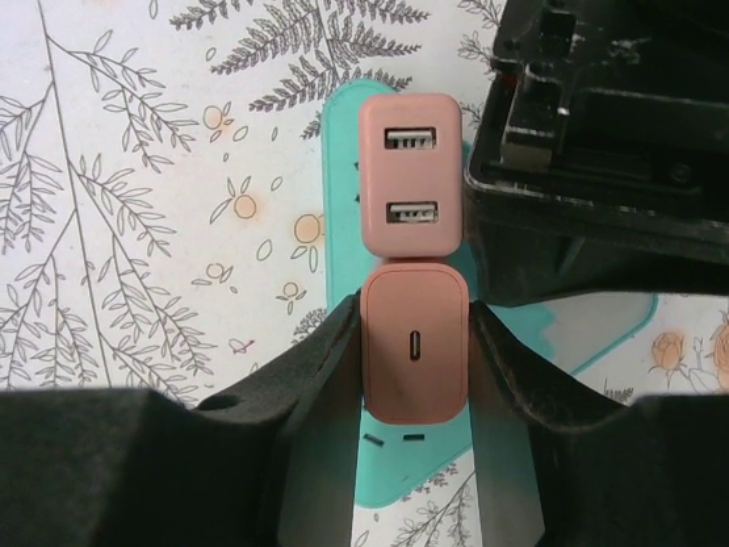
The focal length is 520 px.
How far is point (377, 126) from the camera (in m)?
0.124
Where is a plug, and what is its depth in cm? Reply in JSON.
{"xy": [410, 133], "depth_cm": 12.4}
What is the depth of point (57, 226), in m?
0.179
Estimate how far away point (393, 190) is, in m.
0.125
